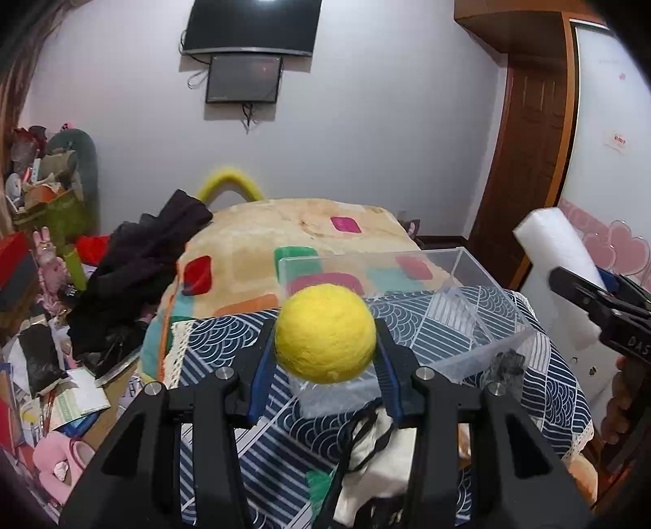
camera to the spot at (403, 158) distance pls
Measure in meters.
1.639
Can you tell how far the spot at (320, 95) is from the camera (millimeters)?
1241
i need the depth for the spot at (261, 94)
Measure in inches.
42.9
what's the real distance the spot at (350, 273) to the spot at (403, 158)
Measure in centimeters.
162.8
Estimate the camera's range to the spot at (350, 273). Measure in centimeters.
30.3
